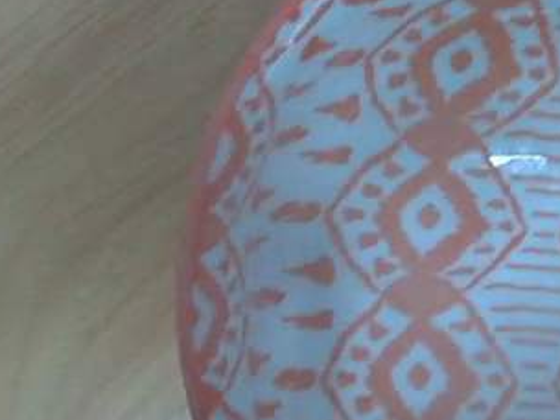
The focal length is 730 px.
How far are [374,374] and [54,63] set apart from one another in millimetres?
82

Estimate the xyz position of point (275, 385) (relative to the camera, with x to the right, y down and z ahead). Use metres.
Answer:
(-0.001, 0.027, 0.112)

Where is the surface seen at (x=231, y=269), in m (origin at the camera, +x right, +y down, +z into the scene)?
(-0.006, 0.008, 0.096)

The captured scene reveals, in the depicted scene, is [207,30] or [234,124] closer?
[234,124]

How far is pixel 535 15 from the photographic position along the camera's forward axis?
0.120 m

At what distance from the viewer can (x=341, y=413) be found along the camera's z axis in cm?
12.4

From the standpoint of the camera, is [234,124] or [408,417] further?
[408,417]

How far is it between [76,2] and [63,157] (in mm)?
29

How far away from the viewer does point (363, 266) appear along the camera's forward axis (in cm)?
13.3

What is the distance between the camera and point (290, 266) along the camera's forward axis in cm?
12.2

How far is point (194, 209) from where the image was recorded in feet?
0.291

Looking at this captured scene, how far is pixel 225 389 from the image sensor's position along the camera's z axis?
95 millimetres

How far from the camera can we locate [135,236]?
0.141 metres

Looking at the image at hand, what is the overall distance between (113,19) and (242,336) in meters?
0.068

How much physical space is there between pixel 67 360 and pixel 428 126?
8.1 centimetres

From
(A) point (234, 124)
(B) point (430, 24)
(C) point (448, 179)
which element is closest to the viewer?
(A) point (234, 124)

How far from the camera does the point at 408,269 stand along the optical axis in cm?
13.7

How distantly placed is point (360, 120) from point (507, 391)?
0.201 ft

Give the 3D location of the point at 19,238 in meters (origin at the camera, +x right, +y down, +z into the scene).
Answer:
(-0.048, 0.005, 0.139)

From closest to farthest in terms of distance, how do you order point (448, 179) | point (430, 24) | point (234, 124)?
point (234, 124) < point (430, 24) < point (448, 179)

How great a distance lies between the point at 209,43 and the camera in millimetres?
140

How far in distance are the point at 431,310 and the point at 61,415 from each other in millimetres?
73
